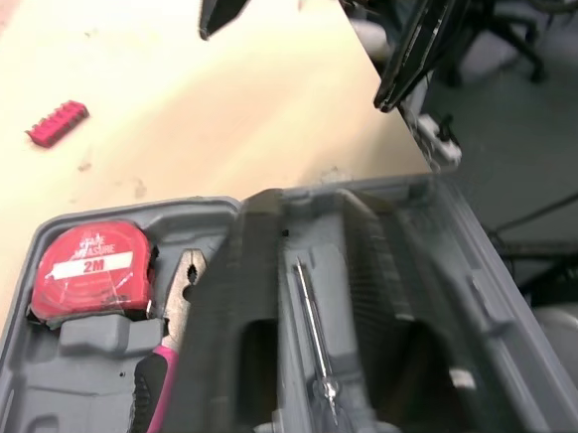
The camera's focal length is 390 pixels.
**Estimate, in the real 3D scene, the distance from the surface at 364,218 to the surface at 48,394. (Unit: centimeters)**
Approximately 18.0 centimeters.

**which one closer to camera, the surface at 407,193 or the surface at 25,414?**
The surface at 25,414.

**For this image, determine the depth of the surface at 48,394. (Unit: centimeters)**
Approximately 17.4 centimeters.

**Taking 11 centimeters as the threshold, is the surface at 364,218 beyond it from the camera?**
No.

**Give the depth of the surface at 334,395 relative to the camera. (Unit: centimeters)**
Approximately 16.4 centimeters.

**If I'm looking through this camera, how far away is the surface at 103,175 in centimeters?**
Approximately 29.8 centimeters.

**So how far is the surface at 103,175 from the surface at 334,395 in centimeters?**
Approximately 23.8 centimeters.

